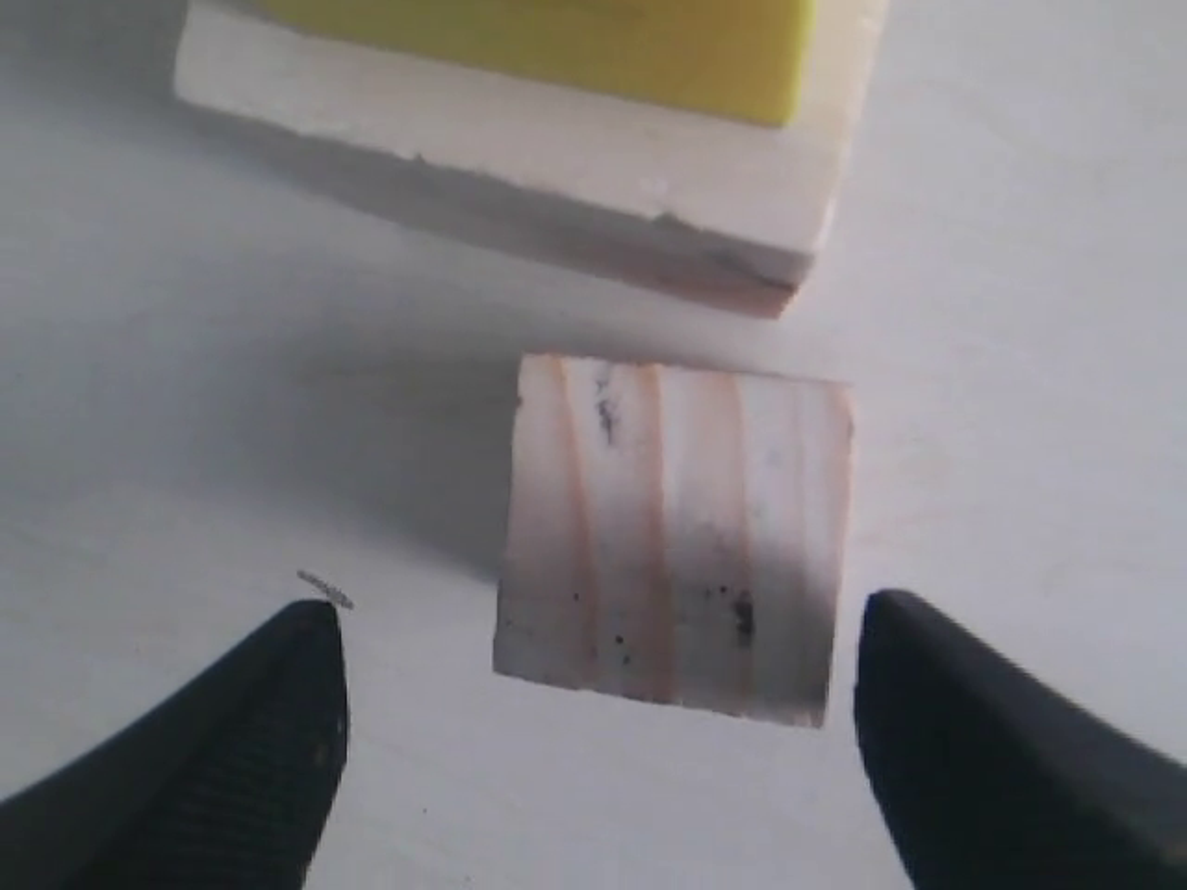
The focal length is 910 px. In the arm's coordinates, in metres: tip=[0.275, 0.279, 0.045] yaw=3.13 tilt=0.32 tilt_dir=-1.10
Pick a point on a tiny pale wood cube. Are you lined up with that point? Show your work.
Tiny pale wood cube: at (681, 495)
Going straight down, the gripper lands at: (615, 630)
Error right in the picture ~ 0.010 m
Error up in the picture ~ 0.020 m
Picture right, in the arm's axes = (cos(yaw), sin(yaw)) = (cos(3.13), sin(3.13)) = (-1.000, 0.012)
Picture up, in the arm's axes = (-sin(yaw), cos(yaw)) = (-0.012, -1.000)
Move = error right * picture right + error up * picture up = 0.010 * (-1.000, 0.012) + 0.020 * (-0.012, -1.000) = (-0.010, -0.020) m
Goal = tip + move = (0.275, 0.279) + (-0.010, -0.020) = (0.265, 0.259) m
Length of the move = sqrt((-0.010)**2 + (-0.020)**2) = 0.022 m
Lined up (within 0.02 m)? 0.022 >= 0.02, so no
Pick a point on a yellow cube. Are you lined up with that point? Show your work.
Yellow cube: at (714, 56)
Going straight down, the gripper lands at: (615, 630)
Error right in the picture ~ 0.013 m
Error up in the picture ~ 0.069 m
Picture right, in the arm's axes = (cos(yaw), sin(yaw)) = (cos(3.13), sin(3.13)) = (-1.000, 0.012)
Picture up, in the arm's axes = (-sin(yaw), cos(yaw)) = (-0.012, -1.000)
Move = error right * picture right + error up * picture up = 0.013 * (-1.000, 0.012) + 0.069 * (-0.012, -1.000) = (-0.014, -0.069) m
Goal = tip + move = (0.275, 0.279) + (-0.014, -0.069) = (0.261, 0.210) m
Length of the move = sqrt((-0.014)**2 + (-0.069)**2) = 0.070 m
Lined up (within 0.02 m)? 0.070 >= 0.02, so no
